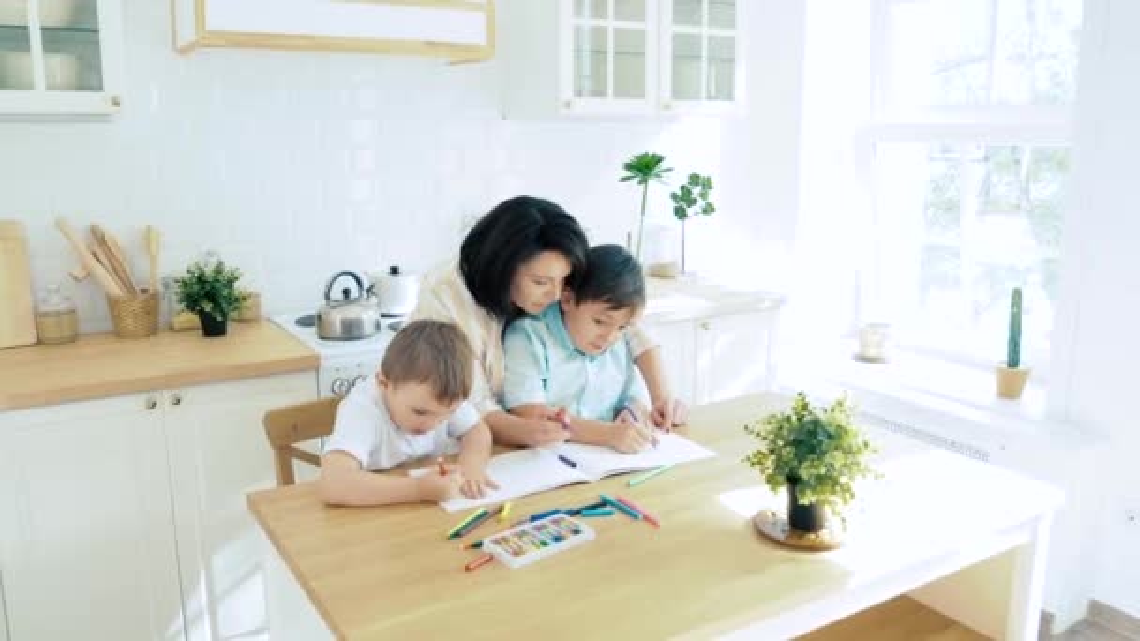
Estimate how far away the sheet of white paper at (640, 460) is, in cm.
198.2
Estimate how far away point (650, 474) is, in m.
1.87
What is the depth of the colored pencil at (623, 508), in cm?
170.7
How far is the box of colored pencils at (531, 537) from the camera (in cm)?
156.6
